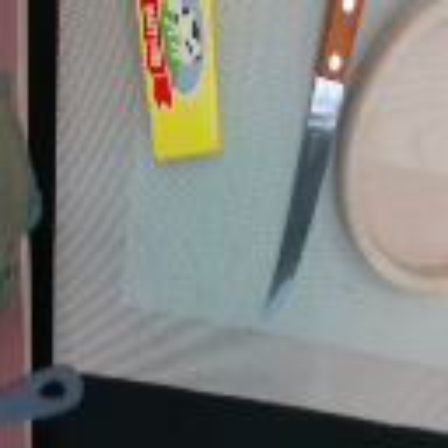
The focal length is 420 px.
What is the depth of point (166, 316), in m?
0.277
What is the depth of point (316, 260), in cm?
26.4
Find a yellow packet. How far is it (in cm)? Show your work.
Position in the image: (176, 36)
Opposite edges: (145, 79), (215, 75)
Size in the image = sqrt((215 - 145)^2 + (79 - 75)^2) = 70 px
Actual size ≈ 3.5 cm
Depth = focal length * actual size / size in the image = 420 * 3.5 / 70 = 21.0 cm
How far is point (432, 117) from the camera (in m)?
0.237
